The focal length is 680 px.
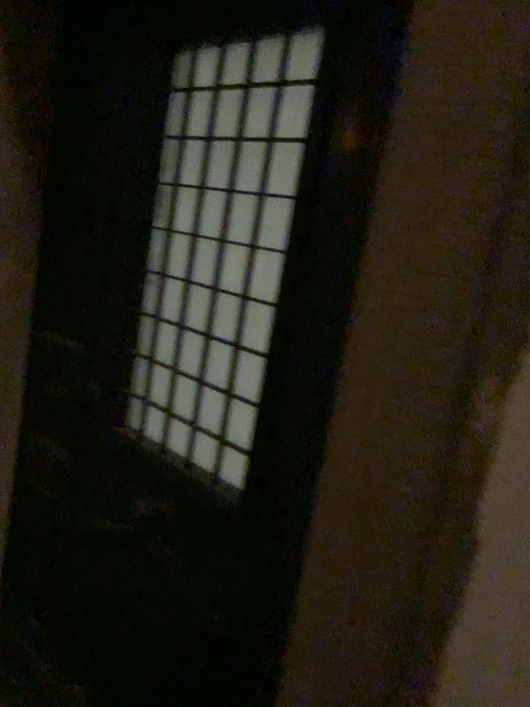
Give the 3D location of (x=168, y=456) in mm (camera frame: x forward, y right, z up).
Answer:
(1495, -212, -226)

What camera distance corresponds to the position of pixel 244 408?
136 centimetres

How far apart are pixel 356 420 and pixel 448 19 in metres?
0.41

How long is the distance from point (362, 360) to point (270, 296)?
57 centimetres

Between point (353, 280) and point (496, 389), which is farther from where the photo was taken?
point (353, 280)

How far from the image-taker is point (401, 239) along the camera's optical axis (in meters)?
0.70

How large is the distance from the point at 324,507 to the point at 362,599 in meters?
0.11

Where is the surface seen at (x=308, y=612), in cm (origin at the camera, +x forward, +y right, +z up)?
(78, 5, -30)

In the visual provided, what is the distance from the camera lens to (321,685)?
77 cm

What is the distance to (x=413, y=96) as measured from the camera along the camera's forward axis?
681 millimetres

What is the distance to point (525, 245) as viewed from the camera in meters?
0.57

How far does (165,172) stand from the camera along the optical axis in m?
1.53

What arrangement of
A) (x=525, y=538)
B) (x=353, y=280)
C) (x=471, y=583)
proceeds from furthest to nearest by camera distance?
(x=353, y=280) → (x=471, y=583) → (x=525, y=538)

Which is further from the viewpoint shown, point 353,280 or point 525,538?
point 353,280

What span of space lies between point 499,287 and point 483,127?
0.49 ft

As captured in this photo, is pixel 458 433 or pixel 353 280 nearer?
pixel 458 433

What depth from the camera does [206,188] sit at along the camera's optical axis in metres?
1.47

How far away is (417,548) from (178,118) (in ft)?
3.83

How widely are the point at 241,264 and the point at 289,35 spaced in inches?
16.9

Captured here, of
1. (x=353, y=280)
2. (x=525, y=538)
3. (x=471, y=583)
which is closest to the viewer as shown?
(x=525, y=538)

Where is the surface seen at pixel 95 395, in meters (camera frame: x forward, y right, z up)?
(1.71, -0.43, -0.11)

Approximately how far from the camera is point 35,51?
1673mm

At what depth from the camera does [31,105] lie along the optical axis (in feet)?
5.56
